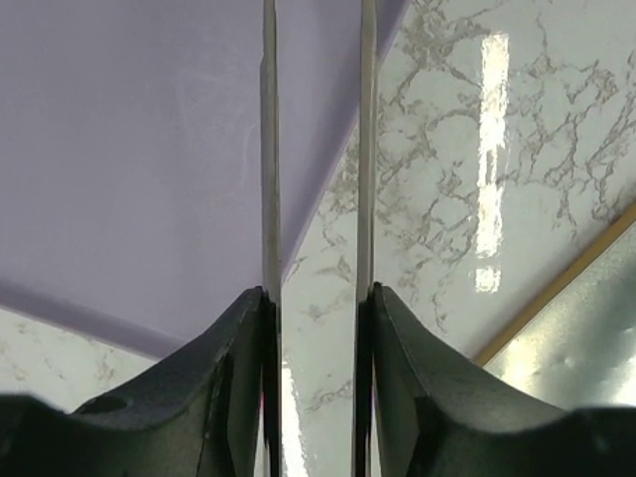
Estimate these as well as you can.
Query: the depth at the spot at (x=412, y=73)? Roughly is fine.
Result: ~0.22 m
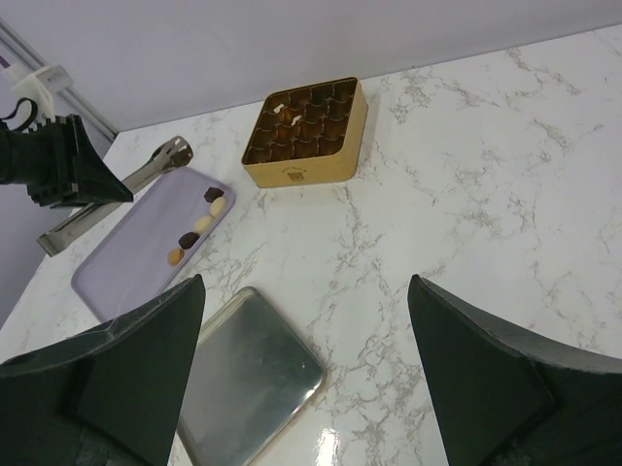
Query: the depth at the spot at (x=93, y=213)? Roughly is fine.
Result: ~0.46 m
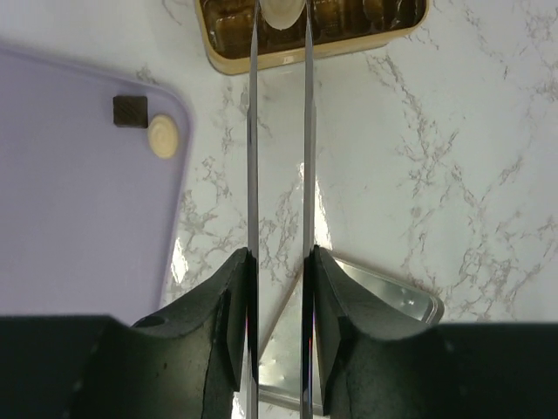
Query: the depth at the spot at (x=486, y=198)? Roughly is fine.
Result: ~0.39 m
